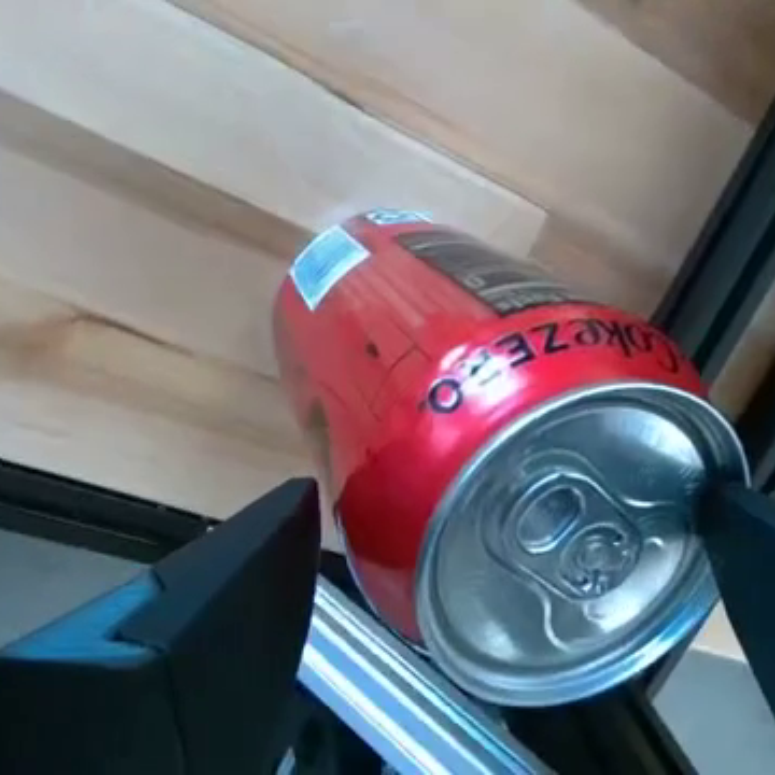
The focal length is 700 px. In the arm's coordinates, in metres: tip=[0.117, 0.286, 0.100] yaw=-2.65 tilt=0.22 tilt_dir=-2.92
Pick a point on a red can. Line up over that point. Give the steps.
Red can: at (472, 474)
Spot straight below the gripper: (530, 508)
Offset right in the picture: about -0.012 m
Offset up in the picture: about 0.013 m
Picture right, in the arm's axes = (cos(yaw), sin(yaw)) = (cos(-2.65), sin(-2.65)) = (-0.882, -0.472)
Picture up, in the arm's axes = (-sin(yaw), cos(yaw)) = (0.472, -0.882)
Move = offset right * picture right + offset up * picture up = -0.012 * (-0.882, -0.472) + 0.013 * (0.472, -0.882) = (0.017, -0.006) m
Target = tip + move = (0.117, 0.286) + (0.017, -0.006) = (0.134, 0.280) m
Length of the move = sqrt(0.017^2 + (-0.006)^2) = 0.018 m
Lined up already (within 0.02 m)? 0.018 < 0.02, so yes
